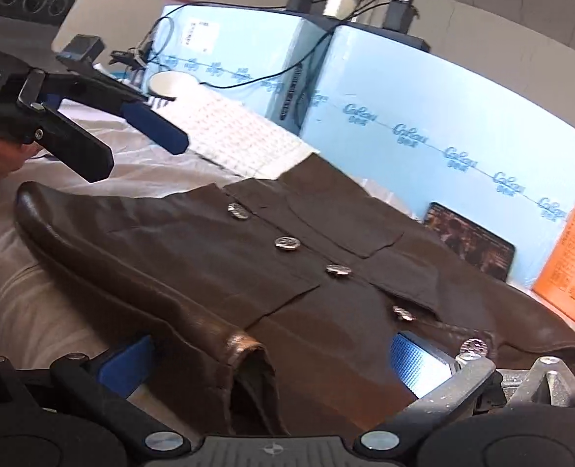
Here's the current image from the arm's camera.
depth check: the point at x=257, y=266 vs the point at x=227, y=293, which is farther The point at x=257, y=266
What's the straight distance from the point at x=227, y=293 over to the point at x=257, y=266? Roughly 4.8 cm
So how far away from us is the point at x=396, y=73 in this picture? Roughly 50.1 cm
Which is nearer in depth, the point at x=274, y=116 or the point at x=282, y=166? The point at x=282, y=166
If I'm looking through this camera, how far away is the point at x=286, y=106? Roughly 62.3 cm
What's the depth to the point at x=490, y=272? Roughly 47.2 cm
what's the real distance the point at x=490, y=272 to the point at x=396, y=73 Roughly 32.3 cm
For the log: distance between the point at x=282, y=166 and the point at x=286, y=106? Roughly 19.3 cm
